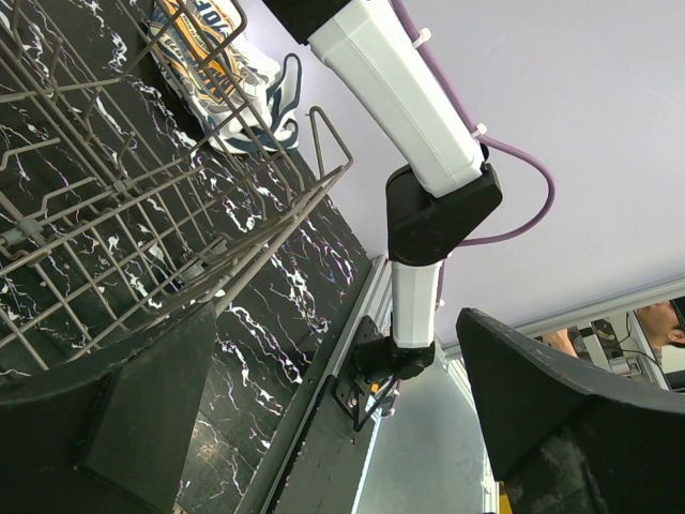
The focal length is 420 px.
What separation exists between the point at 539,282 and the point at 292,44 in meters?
0.69

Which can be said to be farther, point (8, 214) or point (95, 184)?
point (95, 184)

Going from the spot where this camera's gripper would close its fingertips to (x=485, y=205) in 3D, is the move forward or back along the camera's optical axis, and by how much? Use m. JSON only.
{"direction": "forward", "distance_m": 0.219}

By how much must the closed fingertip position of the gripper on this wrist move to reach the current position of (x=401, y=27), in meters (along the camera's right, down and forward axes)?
(0.043, -0.185, 0.145)

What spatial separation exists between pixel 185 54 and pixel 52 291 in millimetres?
398

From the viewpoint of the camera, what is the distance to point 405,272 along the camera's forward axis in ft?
1.57

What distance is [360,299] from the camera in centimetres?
79.8

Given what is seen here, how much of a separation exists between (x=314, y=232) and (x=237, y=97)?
0.844ft

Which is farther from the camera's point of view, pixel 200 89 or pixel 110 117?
pixel 200 89

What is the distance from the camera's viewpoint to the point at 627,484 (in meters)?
0.07

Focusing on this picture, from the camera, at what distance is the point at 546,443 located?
86mm

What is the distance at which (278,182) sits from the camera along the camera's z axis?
72.2 centimetres

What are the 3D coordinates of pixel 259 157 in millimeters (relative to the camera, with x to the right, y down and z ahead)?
(-143, -173, 702)

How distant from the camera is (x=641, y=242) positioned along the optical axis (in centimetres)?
78.2

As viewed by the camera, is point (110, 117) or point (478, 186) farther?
point (110, 117)

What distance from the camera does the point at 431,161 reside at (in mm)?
357

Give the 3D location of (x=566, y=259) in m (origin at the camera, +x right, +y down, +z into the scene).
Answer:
(0.450, -0.003, 0.839)

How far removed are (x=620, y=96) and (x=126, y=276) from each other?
30.59 inches

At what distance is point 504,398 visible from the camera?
108 millimetres

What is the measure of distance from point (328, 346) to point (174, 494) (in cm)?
55.2

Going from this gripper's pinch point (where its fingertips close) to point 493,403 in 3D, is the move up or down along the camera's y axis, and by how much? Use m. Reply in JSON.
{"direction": "down", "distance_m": 0.020}

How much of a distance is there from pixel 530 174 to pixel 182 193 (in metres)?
0.61

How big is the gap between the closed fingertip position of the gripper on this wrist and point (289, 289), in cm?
49.3

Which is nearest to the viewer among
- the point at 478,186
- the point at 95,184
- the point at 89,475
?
the point at 89,475

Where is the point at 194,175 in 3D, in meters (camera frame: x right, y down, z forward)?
(-0.202, -0.116, 0.560)

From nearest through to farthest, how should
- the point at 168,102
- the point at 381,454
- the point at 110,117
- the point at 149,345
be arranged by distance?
the point at 149,345
the point at 110,117
the point at 168,102
the point at 381,454

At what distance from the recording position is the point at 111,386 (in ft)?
0.27
